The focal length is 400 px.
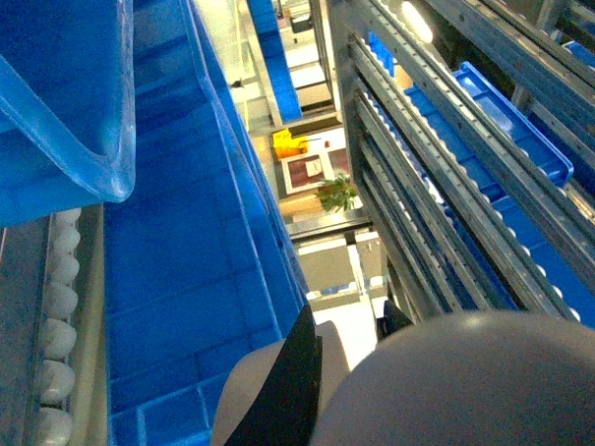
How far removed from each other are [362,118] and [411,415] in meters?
1.143

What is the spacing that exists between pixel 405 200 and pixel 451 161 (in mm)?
360

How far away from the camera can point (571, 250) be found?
40.5 centimetres

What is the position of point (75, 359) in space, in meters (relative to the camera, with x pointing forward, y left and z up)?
(0.331, 0.185, -0.114)

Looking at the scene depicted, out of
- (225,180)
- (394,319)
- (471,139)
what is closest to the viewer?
(394,319)

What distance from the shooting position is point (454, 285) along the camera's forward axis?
0.898 m

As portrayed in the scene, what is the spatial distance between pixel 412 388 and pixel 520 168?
1.695 ft

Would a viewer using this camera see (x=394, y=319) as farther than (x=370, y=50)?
No

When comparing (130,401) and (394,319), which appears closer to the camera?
(394,319)

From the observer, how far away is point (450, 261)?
0.847 metres

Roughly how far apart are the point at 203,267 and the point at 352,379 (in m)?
0.345

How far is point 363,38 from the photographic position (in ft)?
3.169

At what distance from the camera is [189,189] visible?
0.472 m

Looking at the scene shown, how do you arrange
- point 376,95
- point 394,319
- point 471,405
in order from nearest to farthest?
point 471,405
point 394,319
point 376,95

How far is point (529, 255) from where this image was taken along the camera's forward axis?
1.780 feet

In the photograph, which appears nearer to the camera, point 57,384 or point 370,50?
point 57,384

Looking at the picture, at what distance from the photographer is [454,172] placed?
672 mm

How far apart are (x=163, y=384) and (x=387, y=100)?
76.2 centimetres

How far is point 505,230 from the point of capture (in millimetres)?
597

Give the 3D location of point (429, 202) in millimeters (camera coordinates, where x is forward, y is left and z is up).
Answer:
(853, -287, 44)

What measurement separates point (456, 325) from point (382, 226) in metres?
1.179

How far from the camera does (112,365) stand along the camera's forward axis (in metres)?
0.328

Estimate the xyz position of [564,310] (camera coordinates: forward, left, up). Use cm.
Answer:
(50.4, -34.9, -11.6)
